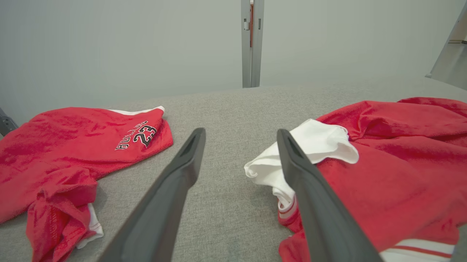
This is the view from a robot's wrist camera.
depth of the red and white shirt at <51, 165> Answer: Approx. 20.4 centimeters
